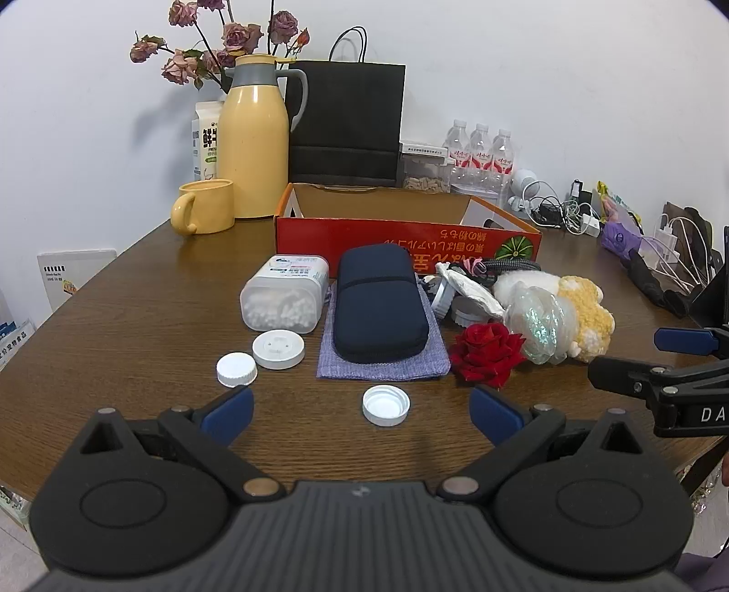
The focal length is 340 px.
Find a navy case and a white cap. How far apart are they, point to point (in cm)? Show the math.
Navy case: at (381, 323), depth ≈ 25.6 cm
White cap: at (386, 405), depth ≈ 21.2 cm
Offset in the image plane ≈ 5.1 cm
Depth offset = 25.6 − 21.2 = 4.4 cm
Total distance = √(offset in the image plane² + depth offset²) = √(5.1² + 4.4²) = 6.7 cm
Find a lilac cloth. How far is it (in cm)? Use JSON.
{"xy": [431, 362], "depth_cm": 24.8}
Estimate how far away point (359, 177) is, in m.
0.709
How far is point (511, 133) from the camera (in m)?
0.774
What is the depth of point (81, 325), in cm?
26.1
